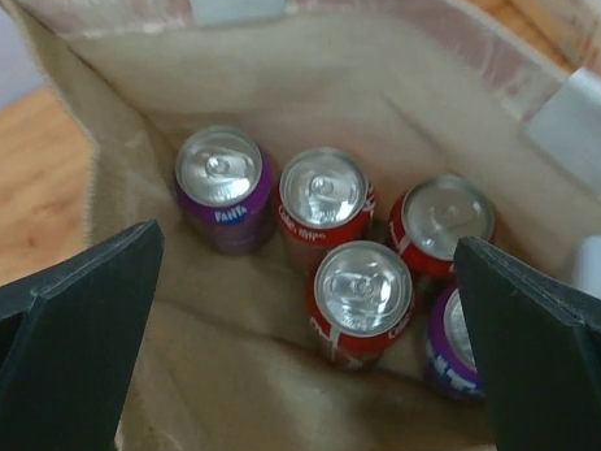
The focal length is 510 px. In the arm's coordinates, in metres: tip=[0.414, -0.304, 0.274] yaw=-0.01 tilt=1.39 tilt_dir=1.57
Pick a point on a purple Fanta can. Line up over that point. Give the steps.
Purple Fanta can: pixel (223, 183)
Spot straight below the gripper: (328, 373)
Offset right in the image ≈ -0.058 m
Offset up in the image ≈ 0.085 m
Image right, in the arm's axes = (cos(yaw), sin(yaw)) = (cos(-0.01), sin(-0.01)) = (1.000, -0.010)
Image up, in the arm's axes = (-sin(yaw), cos(yaw)) = (0.010, 1.000)
Move = offset right × image right + offset up × image up = -0.058 × (1.000, -0.010) + 0.085 × (0.010, 1.000) = (-0.057, 0.086) m
New position = tip + move = (0.414, -0.304) + (-0.057, 0.086) = (0.357, -0.218) m
Distance to move = √((-0.057)² + 0.086²) = 0.103 m
Lined up to begin with (within 0.02 m)? 0.103 ≥ 0.02, so no
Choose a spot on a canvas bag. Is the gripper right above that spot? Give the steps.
Canvas bag: pixel (405, 69)
Spot straight below the gripper: (328, 373)
Offset right in the image ≈ 0.042 m
Offset up in the image ≈ 0.106 m
Image right, in the arm's axes = (cos(yaw), sin(yaw)) = (cos(-0.01), sin(-0.01)) = (1.000, -0.010)
Image up, in the arm's axes = (-sin(yaw), cos(yaw)) = (0.010, 1.000)
Move = offset right × image right + offset up × image up = 0.042 × (1.000, -0.010) + 0.106 × (0.010, 1.000) = (0.043, 0.106) m
New position = tip + move = (0.414, -0.304) + (0.043, 0.106) = (0.457, -0.198) m
Distance to move = √(0.043² + 0.106²) = 0.114 m
Lined up (within 0.02 m)? 0.114 ≥ 0.02, so no
